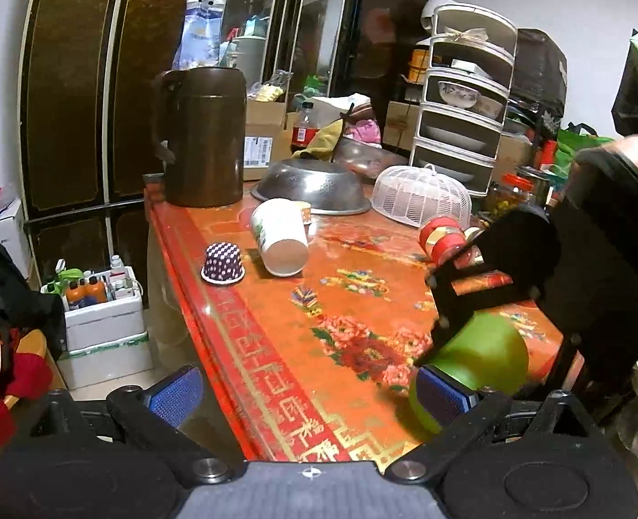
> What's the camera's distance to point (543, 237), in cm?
Depth: 15.4 cm.
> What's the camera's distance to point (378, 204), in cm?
Depth: 68.3 cm.
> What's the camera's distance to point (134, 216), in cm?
Depth: 108.3 cm.
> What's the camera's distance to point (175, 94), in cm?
Depth: 49.0 cm.
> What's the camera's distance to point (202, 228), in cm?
Depth: 49.0 cm.
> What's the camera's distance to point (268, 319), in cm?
Depth: 31.3 cm.
